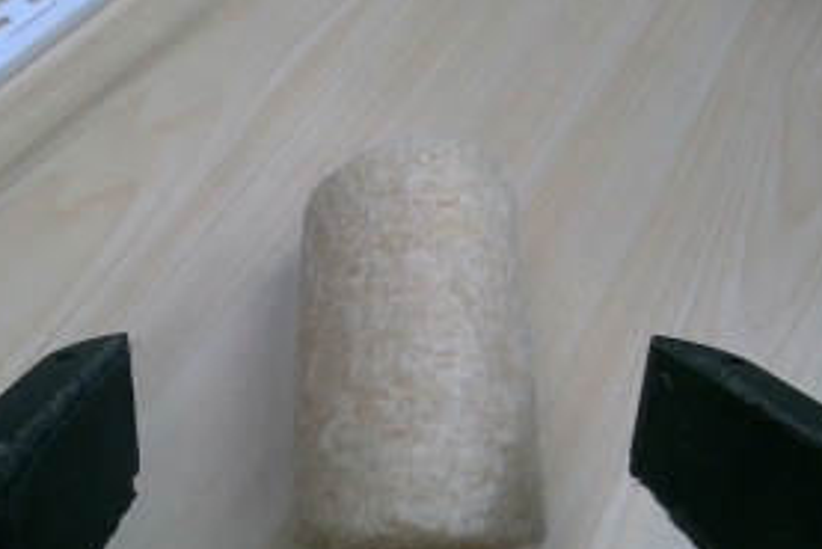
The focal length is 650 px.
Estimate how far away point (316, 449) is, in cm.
11.5
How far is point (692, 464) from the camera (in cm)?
8.3
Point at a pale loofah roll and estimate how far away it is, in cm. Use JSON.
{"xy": [413, 452], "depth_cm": 10.5}
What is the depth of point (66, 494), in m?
0.075
